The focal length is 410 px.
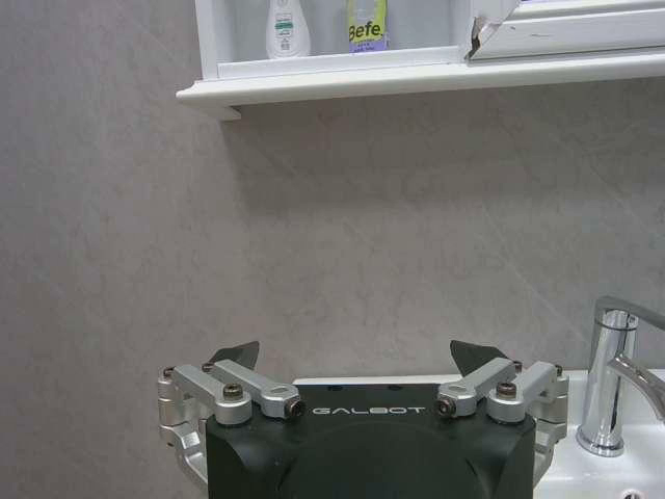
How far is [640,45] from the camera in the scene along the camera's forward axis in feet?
0.887

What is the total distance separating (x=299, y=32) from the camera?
307 millimetres

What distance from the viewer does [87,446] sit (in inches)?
17.44

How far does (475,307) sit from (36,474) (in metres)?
0.510

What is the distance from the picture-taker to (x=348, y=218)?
38.1 centimetres

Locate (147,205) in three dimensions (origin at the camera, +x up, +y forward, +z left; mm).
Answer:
(48, 392, 180)

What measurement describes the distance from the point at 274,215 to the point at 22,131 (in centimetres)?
25.5

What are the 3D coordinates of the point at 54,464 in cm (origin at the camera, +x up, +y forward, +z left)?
(-23.2, 45.0, 31.0)

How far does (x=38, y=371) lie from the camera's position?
43.0 centimetres

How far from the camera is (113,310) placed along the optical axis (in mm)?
413

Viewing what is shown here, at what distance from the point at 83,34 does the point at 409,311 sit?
15.54 inches

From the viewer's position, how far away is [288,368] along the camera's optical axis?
1.364ft

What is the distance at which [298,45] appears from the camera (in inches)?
12.16

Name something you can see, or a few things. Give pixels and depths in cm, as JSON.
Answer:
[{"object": "faucet", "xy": [613, 379], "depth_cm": 33.0}]

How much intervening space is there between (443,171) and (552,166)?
97mm
